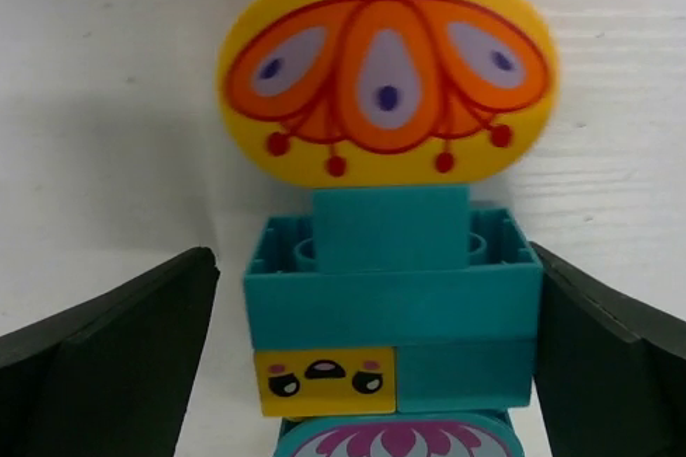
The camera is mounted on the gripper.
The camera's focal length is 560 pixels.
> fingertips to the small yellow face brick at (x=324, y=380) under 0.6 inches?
no
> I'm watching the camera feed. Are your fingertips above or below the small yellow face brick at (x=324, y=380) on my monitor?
above
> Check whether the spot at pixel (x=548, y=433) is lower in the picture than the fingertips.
yes
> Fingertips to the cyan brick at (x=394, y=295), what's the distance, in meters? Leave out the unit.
0.032
